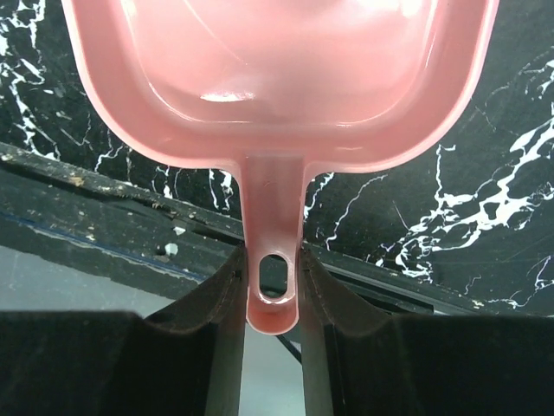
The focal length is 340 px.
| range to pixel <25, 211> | 0.336 m |
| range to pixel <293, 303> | 0.156 m |
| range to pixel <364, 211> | 0.261 m |
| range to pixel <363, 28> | 0.131 m |
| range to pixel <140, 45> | 0.135 m |
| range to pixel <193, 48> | 0.137 m |
